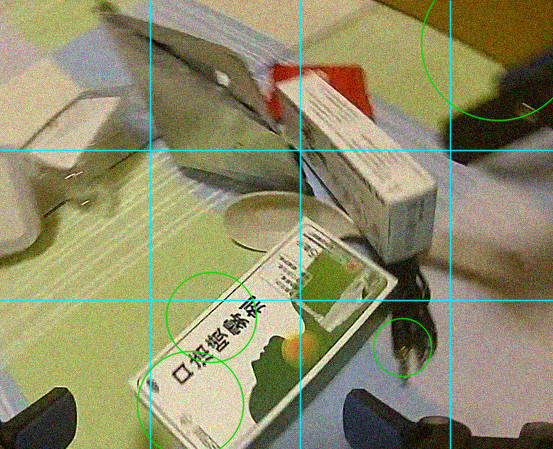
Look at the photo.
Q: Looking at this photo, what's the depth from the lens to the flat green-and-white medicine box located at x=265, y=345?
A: 193 mm
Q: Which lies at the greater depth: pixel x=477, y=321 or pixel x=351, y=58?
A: Pixel x=351, y=58
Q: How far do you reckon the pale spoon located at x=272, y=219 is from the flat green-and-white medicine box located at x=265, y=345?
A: 82 mm
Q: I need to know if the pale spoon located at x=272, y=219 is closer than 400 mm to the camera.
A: Yes
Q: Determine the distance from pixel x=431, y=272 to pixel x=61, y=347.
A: 199 mm
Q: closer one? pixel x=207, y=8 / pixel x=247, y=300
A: Pixel x=247, y=300
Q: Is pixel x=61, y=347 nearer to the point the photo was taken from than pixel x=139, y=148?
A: Yes
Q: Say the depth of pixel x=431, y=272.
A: 247 mm
